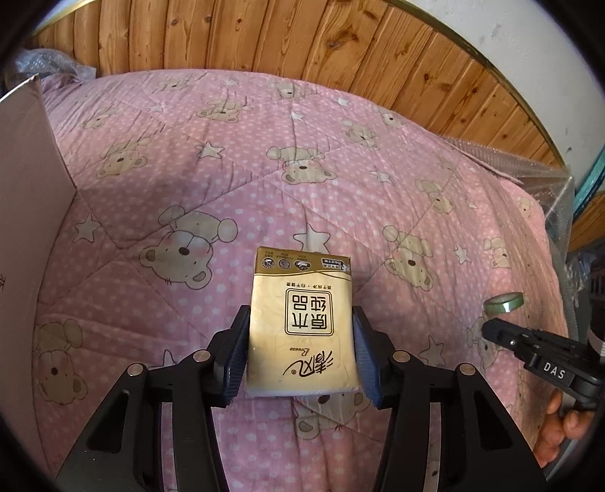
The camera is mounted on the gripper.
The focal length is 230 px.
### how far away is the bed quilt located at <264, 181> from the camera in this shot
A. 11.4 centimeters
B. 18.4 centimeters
B

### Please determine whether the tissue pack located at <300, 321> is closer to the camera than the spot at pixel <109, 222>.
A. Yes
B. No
A

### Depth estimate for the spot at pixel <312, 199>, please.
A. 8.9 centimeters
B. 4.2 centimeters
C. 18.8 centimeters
C

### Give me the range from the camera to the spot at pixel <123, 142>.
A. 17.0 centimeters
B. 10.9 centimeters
A

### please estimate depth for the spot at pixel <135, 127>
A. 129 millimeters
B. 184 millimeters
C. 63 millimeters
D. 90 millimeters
B

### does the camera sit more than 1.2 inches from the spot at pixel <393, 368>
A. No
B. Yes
B

